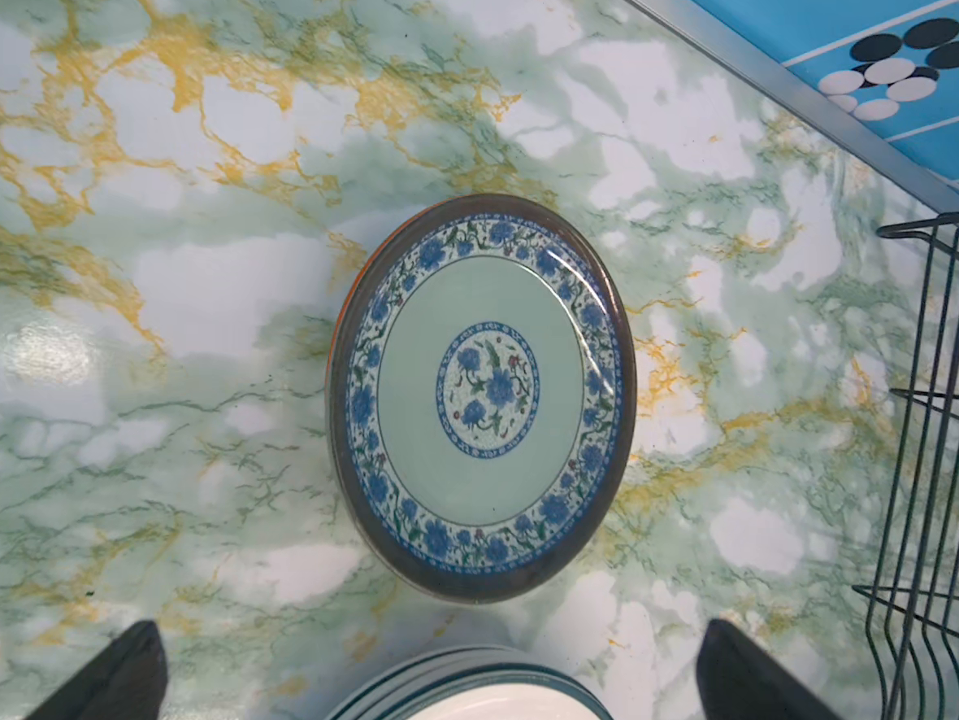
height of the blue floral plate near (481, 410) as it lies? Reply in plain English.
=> As it sits, the blue floral plate near (481, 410) is 44 mm tall.
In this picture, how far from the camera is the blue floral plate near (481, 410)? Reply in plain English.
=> In camera coordinates, the blue floral plate near (481, 410) has a depth of 232 mm.
